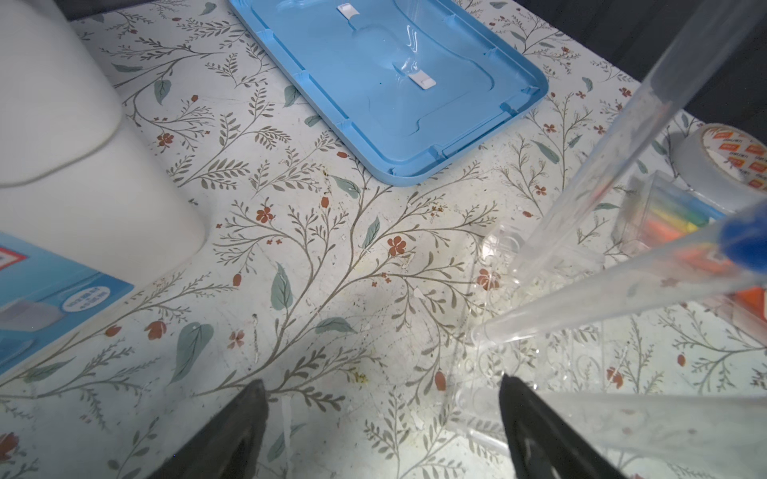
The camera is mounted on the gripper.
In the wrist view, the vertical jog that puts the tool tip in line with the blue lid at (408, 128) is 6.0 cm up.
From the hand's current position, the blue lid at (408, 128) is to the right.
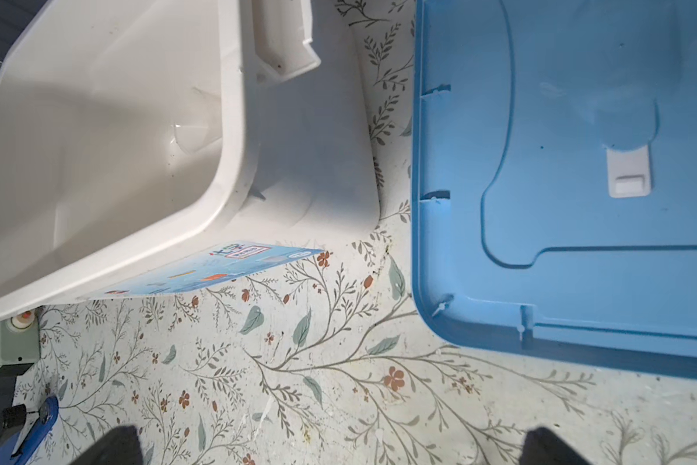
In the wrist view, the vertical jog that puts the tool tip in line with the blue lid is 6.6 cm up.
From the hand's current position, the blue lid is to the right.
